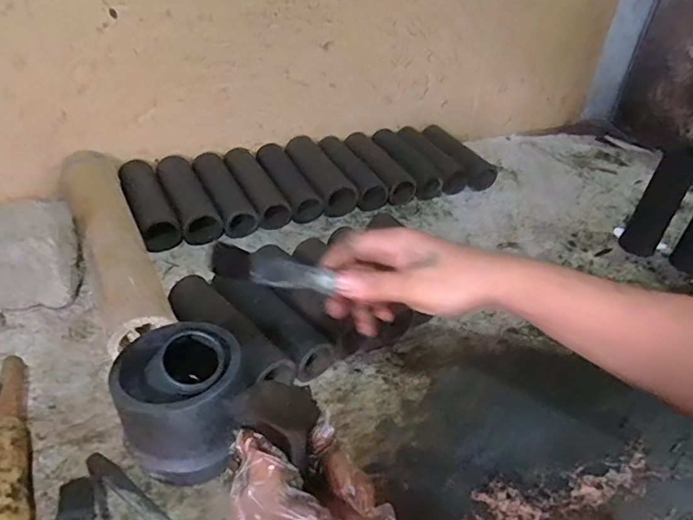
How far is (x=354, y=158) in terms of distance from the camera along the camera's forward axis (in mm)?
882

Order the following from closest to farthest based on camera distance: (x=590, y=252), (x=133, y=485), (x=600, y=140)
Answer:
(x=133, y=485) < (x=590, y=252) < (x=600, y=140)

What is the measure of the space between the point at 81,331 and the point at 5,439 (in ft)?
0.56

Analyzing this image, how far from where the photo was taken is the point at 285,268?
37.1cm

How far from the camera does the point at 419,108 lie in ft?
3.19

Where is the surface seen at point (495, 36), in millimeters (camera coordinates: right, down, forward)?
(297, -443, 969)

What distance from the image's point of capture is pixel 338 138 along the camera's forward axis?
0.93 metres

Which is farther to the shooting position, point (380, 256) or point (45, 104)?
point (45, 104)

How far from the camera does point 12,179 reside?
75.7cm

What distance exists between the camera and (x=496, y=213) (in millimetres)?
855

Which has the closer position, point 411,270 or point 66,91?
point 411,270

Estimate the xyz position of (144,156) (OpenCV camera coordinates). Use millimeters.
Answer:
(-320, -166, 814)

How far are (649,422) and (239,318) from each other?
1.527 feet

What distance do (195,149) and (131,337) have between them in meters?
0.42

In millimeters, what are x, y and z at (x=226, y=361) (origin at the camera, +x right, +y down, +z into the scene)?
(-99, 84, 424)

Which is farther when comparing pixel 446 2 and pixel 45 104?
pixel 446 2

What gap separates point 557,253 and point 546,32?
20.50 inches

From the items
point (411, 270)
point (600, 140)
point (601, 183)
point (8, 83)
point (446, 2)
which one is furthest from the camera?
point (600, 140)

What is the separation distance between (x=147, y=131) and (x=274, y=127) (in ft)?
0.67

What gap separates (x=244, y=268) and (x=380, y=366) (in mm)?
268

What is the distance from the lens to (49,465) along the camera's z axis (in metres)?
0.46

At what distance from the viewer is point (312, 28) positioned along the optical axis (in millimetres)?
792

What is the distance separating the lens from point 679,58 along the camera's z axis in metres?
1.02
